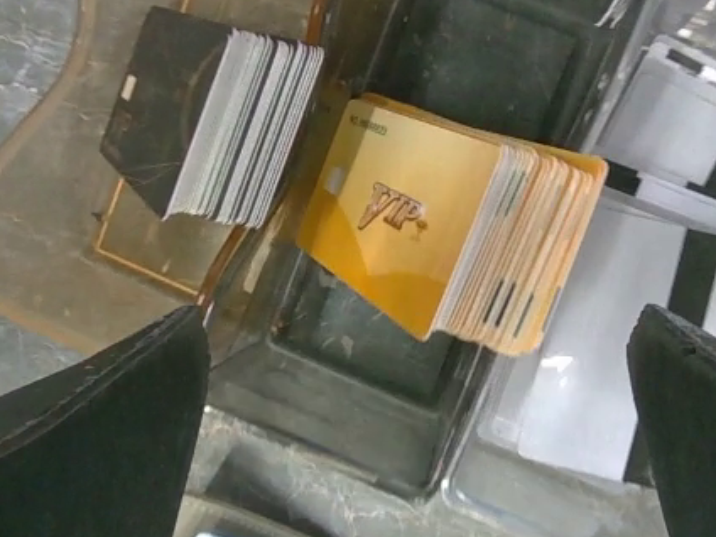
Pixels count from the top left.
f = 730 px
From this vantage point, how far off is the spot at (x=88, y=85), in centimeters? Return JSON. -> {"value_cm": 28.4}
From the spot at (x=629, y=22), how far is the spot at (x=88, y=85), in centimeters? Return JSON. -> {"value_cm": 20.0}
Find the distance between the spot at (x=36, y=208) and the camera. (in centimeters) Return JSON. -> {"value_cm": 29.4}
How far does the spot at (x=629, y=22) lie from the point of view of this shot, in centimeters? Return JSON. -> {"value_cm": 18.2}
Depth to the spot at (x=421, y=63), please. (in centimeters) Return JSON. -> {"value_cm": 25.7}
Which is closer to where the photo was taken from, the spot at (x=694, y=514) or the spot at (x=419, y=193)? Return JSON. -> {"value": "spot at (x=694, y=514)"}
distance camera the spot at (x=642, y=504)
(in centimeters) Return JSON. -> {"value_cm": 25.8}
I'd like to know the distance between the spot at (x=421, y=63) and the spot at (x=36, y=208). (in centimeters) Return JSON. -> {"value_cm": 15.9}
